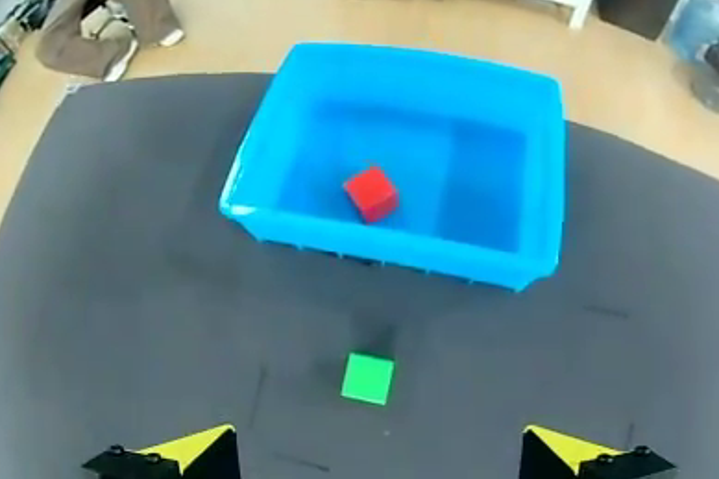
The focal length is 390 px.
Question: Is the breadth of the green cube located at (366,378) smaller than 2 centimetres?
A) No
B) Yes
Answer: A

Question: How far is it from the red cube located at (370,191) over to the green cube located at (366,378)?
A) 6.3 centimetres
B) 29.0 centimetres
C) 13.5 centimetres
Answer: C

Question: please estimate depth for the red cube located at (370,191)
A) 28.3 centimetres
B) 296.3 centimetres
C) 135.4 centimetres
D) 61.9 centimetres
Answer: A

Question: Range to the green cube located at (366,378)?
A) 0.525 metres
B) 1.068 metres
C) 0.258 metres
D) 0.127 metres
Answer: C

